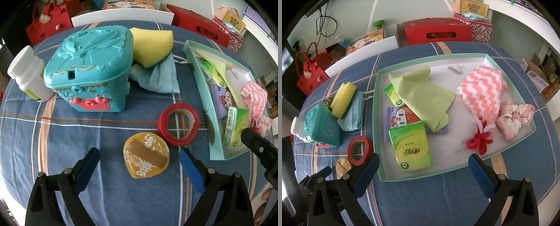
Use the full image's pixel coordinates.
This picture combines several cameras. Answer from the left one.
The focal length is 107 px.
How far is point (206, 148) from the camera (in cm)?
12.9
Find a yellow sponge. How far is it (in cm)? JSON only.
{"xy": [151, 45], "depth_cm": 11.0}
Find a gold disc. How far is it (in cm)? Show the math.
Pixel: (146, 160)
Endpoints: (124, 159), (169, 149)
Apparent size = sqrt((169 - 124)**2 + (159 - 149)**2) = 46 px
Real size ~ 4.9 cm
Depth = focal length * real size / apparent size = 107 * 4.9 / 46 = 11.4 cm
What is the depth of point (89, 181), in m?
0.11
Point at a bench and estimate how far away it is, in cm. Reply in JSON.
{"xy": [104, 182], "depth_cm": 10.8}
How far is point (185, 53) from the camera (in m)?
0.18
